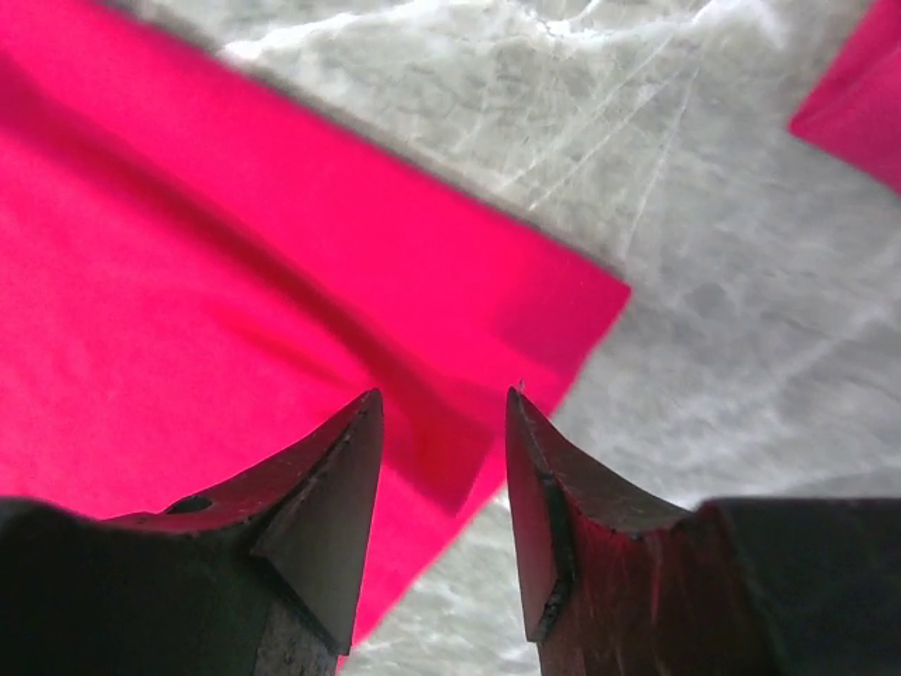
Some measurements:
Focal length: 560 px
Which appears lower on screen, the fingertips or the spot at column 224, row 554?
the spot at column 224, row 554
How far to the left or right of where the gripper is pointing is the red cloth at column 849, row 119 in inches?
right 3.8 inches
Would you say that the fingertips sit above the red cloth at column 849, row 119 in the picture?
no
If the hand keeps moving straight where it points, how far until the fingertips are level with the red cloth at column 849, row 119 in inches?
1.6 inches
